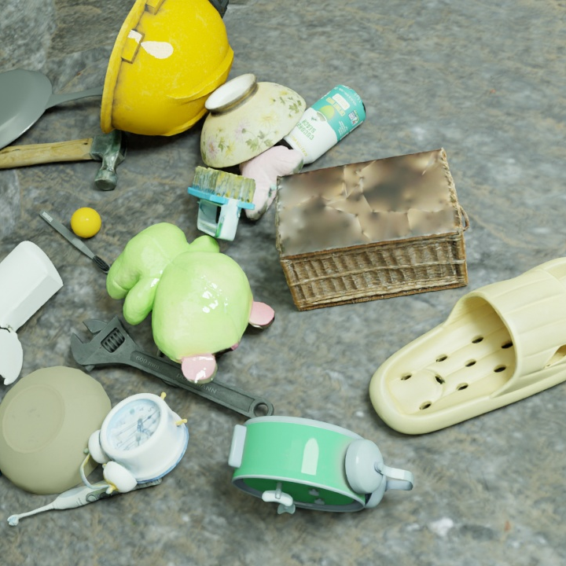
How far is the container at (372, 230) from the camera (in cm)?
76.6
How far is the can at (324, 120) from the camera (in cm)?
88.3
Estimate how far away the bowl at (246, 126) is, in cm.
89.7
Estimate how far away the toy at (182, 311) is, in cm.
81.2
